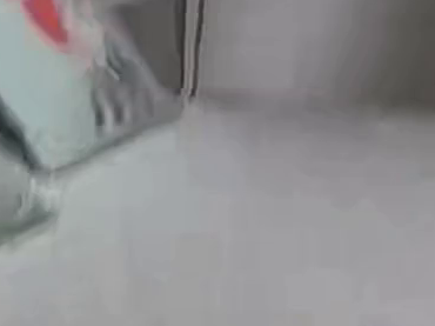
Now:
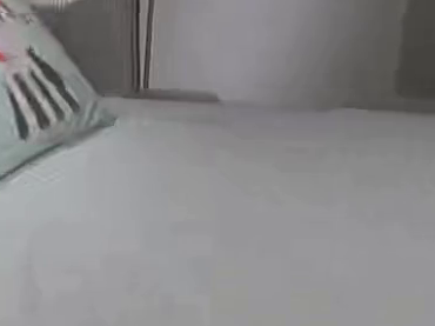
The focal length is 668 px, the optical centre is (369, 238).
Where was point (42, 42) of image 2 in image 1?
[116, 36]
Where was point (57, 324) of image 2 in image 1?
[161, 288]
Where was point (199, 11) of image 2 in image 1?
[244, 13]
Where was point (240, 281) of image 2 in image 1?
[326, 257]
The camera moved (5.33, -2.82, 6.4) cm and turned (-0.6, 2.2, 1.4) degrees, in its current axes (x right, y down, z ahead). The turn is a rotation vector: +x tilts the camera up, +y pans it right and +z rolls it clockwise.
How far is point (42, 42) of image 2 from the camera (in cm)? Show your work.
Same point in image 1: (116, 36)
Lens distortion: too large to triangulate
Depth ≈ 102.1 cm
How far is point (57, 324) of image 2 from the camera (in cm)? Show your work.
Same point in image 1: (161, 288)
Lens distortion: too large to triangulate
Depth ≈ 53.4 cm
